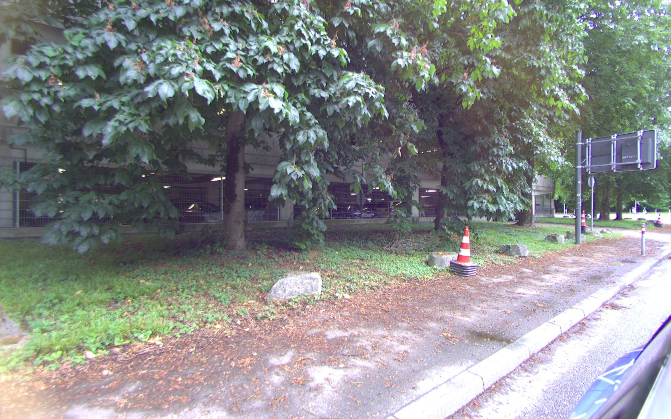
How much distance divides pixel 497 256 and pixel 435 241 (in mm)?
1906

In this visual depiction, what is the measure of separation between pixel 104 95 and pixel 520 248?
9.87 meters

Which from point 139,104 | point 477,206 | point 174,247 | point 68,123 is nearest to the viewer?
point 139,104

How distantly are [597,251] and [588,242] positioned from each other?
2.80 metres

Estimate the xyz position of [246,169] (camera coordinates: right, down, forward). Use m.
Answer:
(-1.75, -0.72, 7.22)

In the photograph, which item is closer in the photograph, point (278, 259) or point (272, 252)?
point (278, 259)

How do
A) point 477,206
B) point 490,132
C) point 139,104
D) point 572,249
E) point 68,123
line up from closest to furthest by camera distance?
point 139,104
point 68,123
point 477,206
point 490,132
point 572,249

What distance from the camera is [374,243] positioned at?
9.77 metres

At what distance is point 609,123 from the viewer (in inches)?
678

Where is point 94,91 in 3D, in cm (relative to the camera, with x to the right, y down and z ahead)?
(-254, -118, 372)

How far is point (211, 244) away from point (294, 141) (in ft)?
13.8

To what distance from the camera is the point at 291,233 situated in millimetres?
7723

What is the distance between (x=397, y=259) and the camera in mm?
7742

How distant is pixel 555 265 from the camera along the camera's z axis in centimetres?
819

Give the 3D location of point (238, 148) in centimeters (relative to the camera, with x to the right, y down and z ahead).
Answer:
(-187, -111, 703)

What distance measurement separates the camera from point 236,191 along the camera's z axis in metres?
7.05

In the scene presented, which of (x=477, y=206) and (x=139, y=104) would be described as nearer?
(x=139, y=104)

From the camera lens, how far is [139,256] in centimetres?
613

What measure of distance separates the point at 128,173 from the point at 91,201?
0.55 metres

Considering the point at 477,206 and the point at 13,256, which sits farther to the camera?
the point at 477,206

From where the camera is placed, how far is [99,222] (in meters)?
4.55

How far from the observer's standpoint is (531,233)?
48.2 ft

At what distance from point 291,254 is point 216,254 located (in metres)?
1.53
